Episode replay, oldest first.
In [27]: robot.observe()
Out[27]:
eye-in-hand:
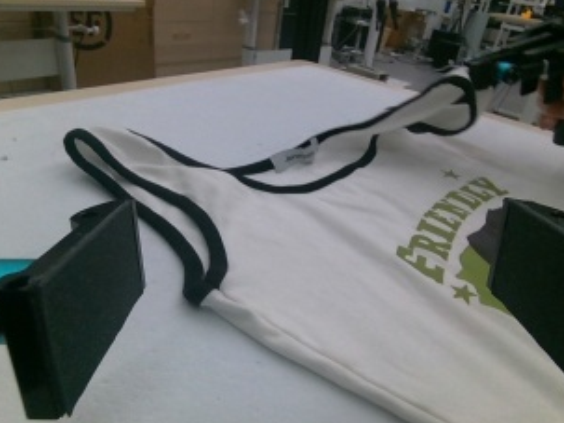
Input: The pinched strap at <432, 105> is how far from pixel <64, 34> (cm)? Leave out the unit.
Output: 178.6
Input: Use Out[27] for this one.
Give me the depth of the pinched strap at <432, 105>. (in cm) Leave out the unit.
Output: 34.4
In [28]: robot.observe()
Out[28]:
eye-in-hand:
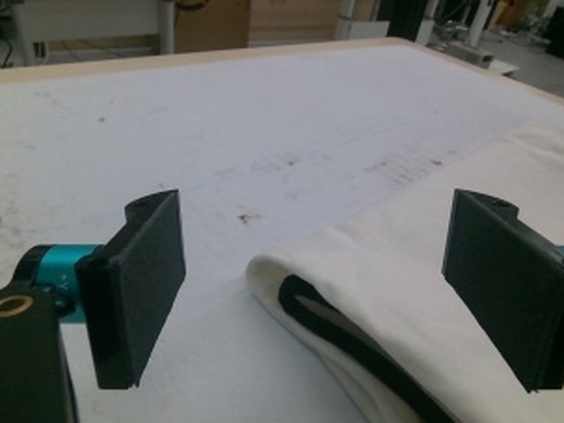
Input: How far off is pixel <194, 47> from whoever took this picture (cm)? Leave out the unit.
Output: 224.2
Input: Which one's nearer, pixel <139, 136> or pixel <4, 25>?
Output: pixel <139, 136>
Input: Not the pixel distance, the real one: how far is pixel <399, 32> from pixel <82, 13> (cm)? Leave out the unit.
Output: 120.3
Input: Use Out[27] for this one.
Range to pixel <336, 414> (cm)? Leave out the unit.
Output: 15.1
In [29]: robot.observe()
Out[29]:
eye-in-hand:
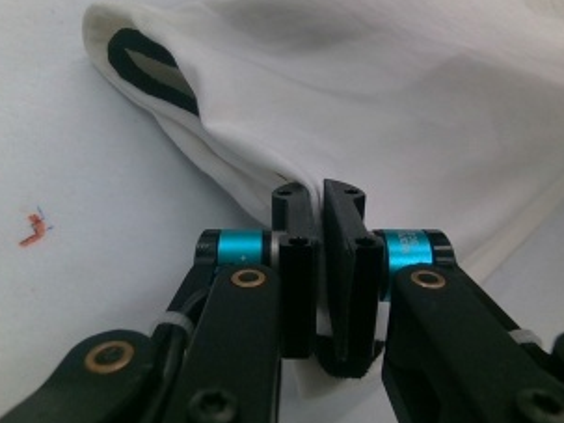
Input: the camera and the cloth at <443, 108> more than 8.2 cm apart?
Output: yes
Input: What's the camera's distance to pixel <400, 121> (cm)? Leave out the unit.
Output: 18.7
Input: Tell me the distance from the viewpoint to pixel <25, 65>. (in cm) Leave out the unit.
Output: 16.2
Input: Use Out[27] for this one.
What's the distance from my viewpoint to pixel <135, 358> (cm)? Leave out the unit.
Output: 15.9
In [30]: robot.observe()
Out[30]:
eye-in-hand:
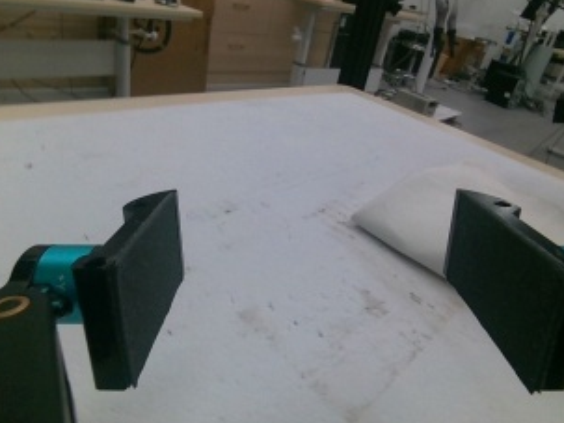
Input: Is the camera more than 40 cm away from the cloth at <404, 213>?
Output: no
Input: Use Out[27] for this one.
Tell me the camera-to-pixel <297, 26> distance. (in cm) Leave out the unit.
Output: 146.9
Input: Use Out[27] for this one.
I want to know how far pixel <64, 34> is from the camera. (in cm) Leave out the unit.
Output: 165.5
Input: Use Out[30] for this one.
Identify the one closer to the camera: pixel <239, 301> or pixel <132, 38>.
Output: pixel <239, 301>
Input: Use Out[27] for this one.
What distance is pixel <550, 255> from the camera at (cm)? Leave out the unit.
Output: 8.3
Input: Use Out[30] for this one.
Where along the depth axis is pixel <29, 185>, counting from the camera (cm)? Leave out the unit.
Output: 27.3
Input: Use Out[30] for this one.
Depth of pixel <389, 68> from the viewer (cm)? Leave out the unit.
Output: 349.3
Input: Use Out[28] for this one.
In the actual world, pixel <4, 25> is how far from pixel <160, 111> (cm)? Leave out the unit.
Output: 197.7
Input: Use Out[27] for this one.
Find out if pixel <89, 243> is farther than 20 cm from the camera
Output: no
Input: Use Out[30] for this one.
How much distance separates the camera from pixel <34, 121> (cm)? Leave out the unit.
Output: 36.0
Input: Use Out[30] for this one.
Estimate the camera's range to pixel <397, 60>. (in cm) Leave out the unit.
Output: 347.9
